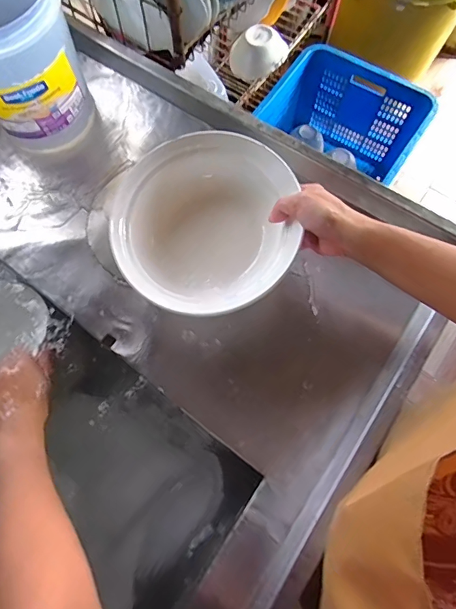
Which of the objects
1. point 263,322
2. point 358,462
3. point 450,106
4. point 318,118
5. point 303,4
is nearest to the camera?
point 358,462

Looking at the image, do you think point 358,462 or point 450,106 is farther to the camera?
point 450,106

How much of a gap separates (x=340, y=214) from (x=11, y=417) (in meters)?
0.409

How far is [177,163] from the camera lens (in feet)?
1.777

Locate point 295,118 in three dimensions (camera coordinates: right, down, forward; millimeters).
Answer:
(194, -541, 1252)

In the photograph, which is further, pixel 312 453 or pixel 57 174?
pixel 57 174

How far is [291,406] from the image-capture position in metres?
0.538

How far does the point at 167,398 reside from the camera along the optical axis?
1.770ft

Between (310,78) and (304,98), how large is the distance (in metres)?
0.076

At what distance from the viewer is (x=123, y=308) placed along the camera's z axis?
569 mm

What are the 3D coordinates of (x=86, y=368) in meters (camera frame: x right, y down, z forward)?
(-0.172, 0.075, 0.542)

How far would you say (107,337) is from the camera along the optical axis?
558 millimetres

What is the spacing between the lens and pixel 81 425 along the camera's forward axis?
0.604 metres

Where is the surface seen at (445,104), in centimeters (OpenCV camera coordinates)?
(84.8, -78.7, 172.2)

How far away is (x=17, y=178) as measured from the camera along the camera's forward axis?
0.618 m

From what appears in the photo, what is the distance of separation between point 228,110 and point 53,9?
0.262 meters

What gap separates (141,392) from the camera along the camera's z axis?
542mm

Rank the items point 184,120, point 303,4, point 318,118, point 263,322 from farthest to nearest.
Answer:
point 318,118, point 303,4, point 184,120, point 263,322

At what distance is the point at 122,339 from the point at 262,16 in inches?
35.66

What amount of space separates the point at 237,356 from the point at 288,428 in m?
0.097

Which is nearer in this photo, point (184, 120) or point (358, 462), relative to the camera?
point (358, 462)

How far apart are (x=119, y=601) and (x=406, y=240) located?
1.648ft

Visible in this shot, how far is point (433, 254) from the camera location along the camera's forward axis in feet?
1.431
